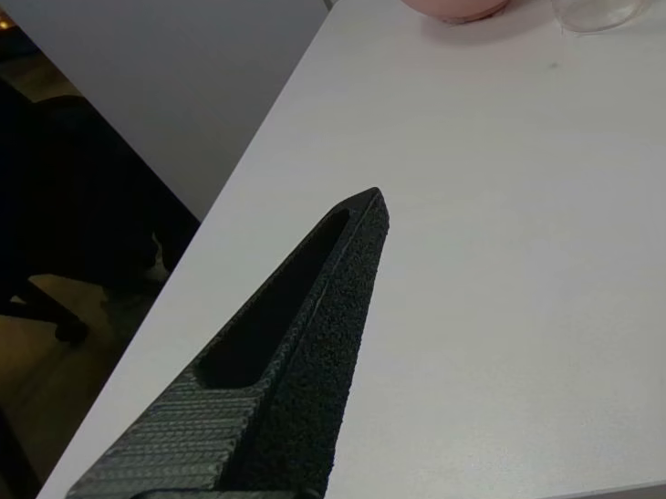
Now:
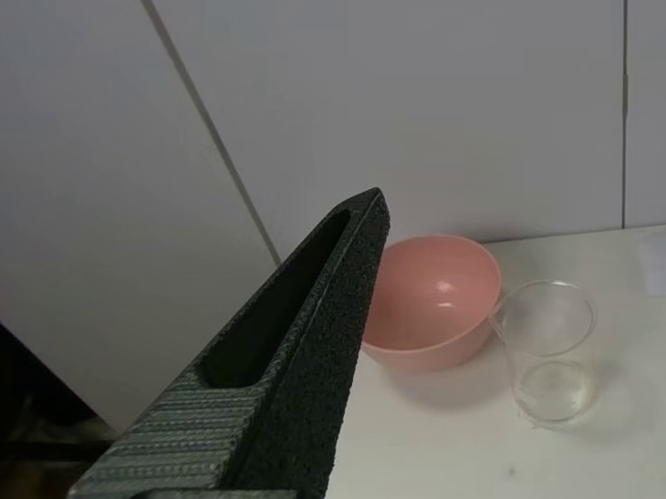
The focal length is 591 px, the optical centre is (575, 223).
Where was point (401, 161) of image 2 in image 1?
out of view
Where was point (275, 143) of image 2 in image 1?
out of view
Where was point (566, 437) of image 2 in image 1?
[612, 38]
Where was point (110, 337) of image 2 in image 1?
[189, 112]
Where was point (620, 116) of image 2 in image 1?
out of view
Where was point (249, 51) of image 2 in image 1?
out of view
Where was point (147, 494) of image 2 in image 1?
on the gripper
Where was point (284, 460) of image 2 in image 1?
on the gripper
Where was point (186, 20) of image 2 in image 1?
out of view
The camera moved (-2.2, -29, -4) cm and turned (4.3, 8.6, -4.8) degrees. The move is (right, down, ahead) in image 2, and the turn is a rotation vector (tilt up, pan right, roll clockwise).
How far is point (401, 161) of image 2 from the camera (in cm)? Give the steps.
In image 1: out of view, so can't triangulate
Estimated depth ≈ 60.9 cm
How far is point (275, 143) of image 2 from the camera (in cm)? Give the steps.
In image 1: out of view, so can't triangulate
Estimated depth ≈ 57.9 cm
